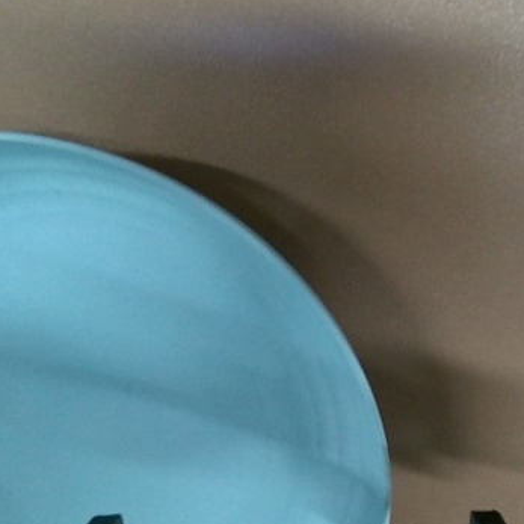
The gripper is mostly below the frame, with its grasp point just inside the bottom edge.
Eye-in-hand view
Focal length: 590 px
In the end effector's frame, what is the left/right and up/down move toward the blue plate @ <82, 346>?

left: 7.0cm / up: 4.5cm

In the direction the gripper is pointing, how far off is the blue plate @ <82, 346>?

2.6cm

